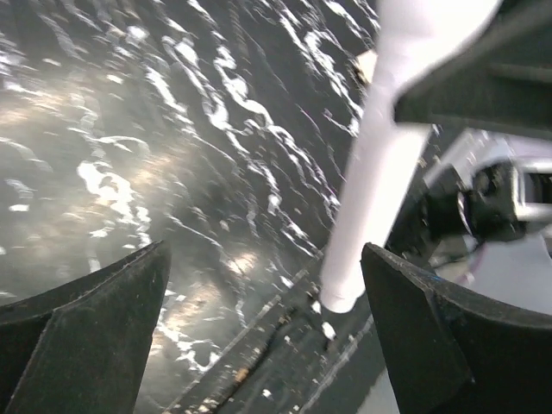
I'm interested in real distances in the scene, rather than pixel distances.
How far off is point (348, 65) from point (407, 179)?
338 mm

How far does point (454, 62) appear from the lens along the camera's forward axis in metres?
0.128

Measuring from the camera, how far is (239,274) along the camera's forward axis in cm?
32.4

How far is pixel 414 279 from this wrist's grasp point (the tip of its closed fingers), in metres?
0.067

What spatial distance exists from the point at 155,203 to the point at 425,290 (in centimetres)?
25.4

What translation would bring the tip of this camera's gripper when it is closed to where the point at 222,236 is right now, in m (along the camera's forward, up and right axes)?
(0.174, -0.008, -0.043)

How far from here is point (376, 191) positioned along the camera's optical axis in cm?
17.3

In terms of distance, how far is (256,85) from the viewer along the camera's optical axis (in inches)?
14.80

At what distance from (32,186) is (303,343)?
0.281 m

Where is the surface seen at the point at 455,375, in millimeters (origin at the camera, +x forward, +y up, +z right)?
(75, -37, 42)

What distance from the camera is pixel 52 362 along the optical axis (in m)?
0.068

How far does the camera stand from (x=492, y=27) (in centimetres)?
12.6

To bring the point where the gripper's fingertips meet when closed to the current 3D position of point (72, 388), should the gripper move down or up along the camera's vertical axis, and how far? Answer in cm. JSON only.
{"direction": "down", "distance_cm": 2.2}

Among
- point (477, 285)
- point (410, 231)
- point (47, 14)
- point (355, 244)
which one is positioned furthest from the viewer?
point (477, 285)

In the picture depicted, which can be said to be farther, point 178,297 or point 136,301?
point 178,297

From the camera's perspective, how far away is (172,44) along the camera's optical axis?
1.106ft

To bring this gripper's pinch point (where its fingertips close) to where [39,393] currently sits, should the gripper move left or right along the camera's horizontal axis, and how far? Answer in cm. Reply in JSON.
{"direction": "left", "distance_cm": 4.4}

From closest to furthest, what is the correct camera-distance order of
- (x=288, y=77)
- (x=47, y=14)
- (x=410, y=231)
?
(x=47, y=14) < (x=288, y=77) < (x=410, y=231)

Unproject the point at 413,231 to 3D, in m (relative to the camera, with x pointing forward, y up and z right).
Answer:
(0.446, -0.029, 0.191)

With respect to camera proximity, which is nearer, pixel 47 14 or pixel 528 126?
pixel 528 126

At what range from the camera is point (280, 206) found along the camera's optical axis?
0.360 m

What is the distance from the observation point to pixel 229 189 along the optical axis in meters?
0.337

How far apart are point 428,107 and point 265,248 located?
0.756 feet

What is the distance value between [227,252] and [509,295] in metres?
0.477

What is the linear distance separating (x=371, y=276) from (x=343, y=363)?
0.267 meters

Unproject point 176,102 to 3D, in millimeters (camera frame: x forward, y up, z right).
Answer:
(327, 105, -91)
